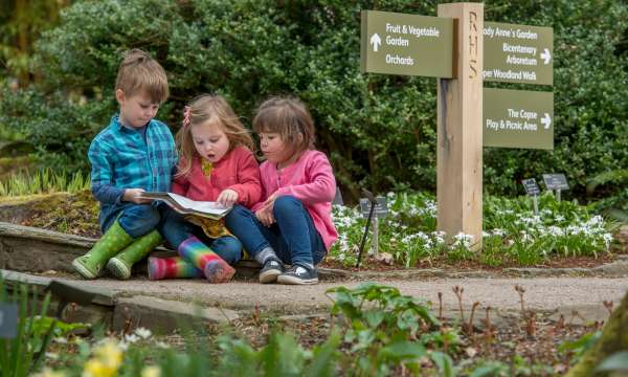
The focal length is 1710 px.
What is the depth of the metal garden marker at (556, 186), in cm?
1241.1
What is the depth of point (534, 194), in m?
11.830
